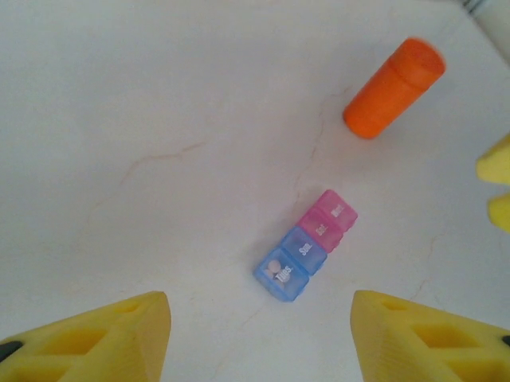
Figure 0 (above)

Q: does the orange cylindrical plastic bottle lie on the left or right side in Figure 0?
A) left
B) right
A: B) right
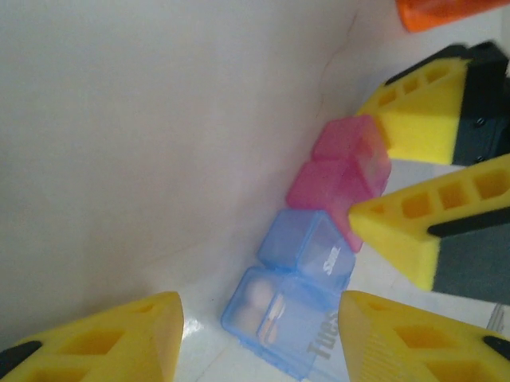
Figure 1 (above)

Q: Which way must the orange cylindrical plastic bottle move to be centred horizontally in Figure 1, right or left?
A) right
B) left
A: B) left
